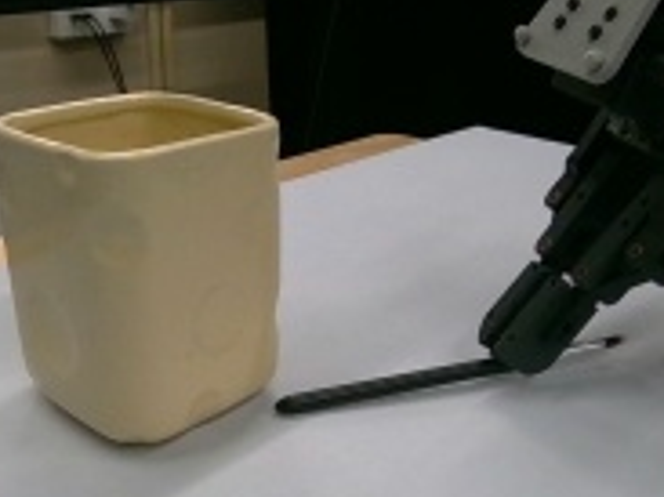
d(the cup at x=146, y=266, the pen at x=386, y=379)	0.118 metres
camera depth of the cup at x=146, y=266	0.244 metres
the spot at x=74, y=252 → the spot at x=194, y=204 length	0.041 metres
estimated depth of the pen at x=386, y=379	0.317 metres
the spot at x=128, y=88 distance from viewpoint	1.678 metres
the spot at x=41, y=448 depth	0.274 metres
